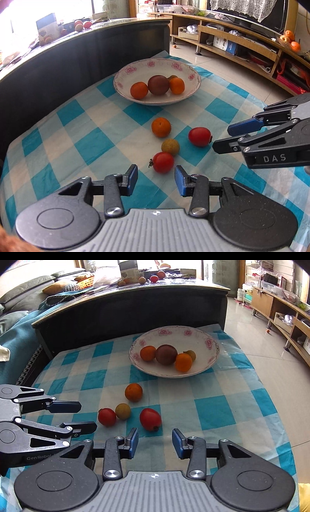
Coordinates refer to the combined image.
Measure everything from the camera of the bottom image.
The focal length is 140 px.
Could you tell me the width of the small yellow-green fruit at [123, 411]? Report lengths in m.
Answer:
0.026 m
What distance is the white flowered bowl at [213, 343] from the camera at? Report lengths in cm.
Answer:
27.2 cm
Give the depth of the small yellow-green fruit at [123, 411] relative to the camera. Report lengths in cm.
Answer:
21.7 cm
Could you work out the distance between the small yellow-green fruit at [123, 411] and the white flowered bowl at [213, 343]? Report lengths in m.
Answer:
0.225 m
